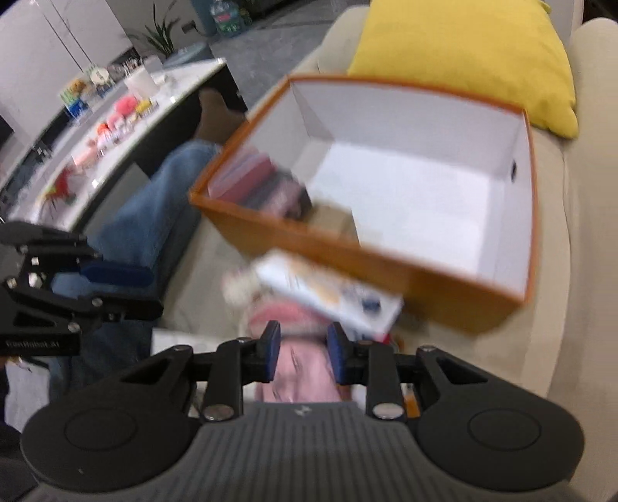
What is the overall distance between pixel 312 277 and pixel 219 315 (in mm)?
161

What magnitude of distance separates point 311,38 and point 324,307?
2107mm

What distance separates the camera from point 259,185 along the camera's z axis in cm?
29.5

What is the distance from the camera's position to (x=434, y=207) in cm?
31.5

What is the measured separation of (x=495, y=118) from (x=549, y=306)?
218mm

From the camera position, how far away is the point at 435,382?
0.06m

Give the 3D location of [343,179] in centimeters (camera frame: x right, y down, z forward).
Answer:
(5.2, -10.1, 36.9)

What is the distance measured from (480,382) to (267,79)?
171.3 centimetres

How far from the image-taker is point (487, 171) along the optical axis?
12.04 inches

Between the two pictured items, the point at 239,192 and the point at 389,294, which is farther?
the point at 239,192

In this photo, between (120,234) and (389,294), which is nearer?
(389,294)

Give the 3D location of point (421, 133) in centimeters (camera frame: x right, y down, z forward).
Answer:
(14.7, -15.5, 31.7)

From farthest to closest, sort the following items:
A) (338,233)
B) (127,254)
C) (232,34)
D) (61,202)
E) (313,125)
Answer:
(232,34), (61,202), (313,125), (127,254), (338,233)

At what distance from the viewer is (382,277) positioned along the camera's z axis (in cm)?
22.0

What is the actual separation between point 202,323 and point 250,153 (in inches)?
8.17

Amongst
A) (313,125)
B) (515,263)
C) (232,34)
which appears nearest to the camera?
(515,263)

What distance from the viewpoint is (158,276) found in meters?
0.35

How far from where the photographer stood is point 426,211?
1.036 ft

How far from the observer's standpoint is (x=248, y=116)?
549 mm

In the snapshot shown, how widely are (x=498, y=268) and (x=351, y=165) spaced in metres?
0.23

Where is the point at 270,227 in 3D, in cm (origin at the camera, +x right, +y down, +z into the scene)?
(-2.8, -2.4, 23.8)

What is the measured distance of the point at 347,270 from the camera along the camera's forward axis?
0.24 meters

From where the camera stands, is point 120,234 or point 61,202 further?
point 61,202
